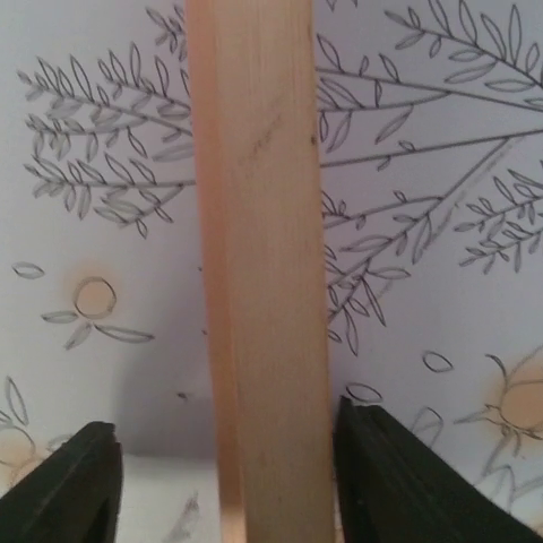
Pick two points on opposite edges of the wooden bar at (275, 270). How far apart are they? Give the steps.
Real size: about 2.2 cm
Edges: (203, 274), (322, 268)
Size in the image = sqrt((322 - 203)^2 + (274 - 268)^2) = 119 px
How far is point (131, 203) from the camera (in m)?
0.095
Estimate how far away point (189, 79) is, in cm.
9.2
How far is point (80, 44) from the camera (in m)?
0.092
